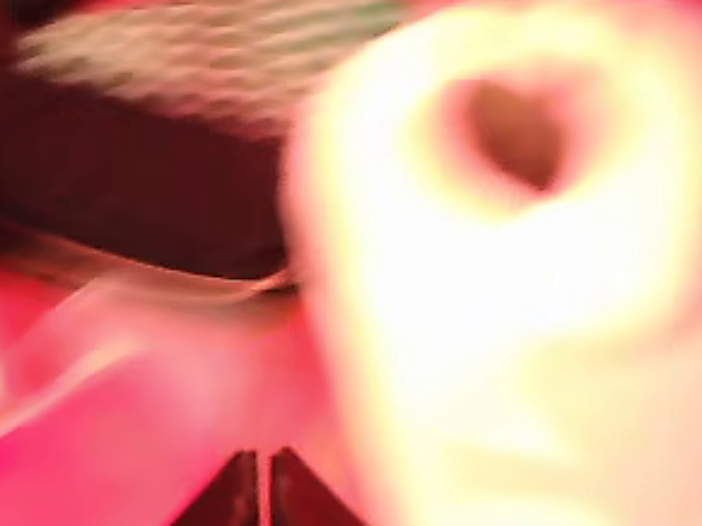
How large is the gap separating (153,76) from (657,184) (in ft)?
1.22

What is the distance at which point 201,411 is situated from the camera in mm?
477

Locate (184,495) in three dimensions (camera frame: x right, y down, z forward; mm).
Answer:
(-69, 97, 450)

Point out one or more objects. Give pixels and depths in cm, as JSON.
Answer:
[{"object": "roll", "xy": [524, 285], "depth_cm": 24.2}]

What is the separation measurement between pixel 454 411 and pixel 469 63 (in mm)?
88

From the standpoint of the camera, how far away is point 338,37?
0.57 metres

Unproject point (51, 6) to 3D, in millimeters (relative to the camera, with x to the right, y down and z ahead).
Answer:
(-178, -153, 634)

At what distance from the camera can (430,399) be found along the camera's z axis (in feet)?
0.83

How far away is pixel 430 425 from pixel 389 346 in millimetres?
23

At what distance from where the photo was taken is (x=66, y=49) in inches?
22.53

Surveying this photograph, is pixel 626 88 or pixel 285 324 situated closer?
pixel 626 88

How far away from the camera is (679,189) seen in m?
0.25

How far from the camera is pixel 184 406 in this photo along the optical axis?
48.0 cm

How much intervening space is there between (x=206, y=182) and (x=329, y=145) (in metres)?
0.23

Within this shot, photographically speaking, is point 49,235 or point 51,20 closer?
point 49,235

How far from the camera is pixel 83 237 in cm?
49.5

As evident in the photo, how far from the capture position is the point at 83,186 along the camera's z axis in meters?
0.50

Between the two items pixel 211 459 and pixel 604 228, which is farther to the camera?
pixel 211 459
